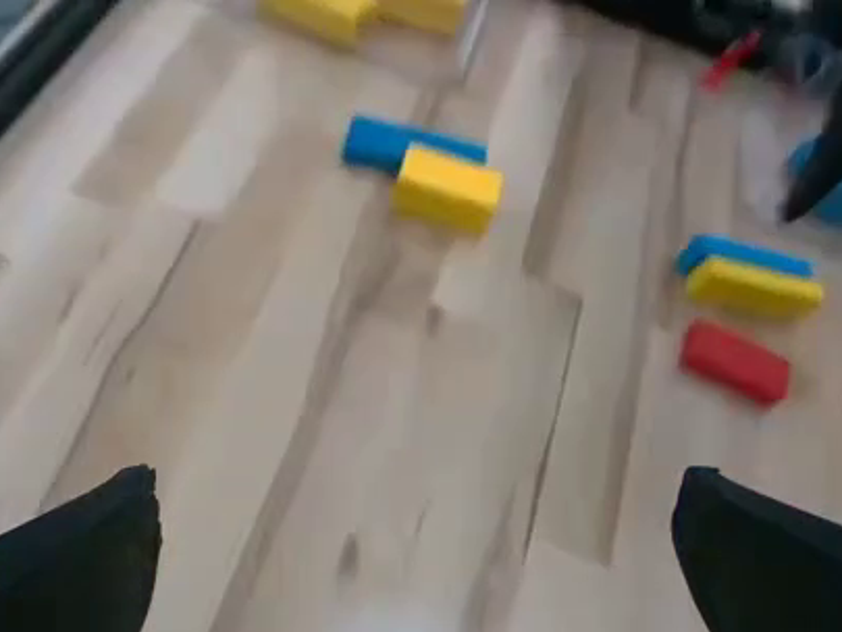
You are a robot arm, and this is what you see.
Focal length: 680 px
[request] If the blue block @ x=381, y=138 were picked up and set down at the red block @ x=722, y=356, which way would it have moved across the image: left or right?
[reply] right
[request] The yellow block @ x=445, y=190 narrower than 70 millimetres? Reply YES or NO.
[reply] YES
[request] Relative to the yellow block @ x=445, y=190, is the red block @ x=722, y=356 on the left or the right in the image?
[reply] right
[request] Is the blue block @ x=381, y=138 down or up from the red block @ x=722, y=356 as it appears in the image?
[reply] up
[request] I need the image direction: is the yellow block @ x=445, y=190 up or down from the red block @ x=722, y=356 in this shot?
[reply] up
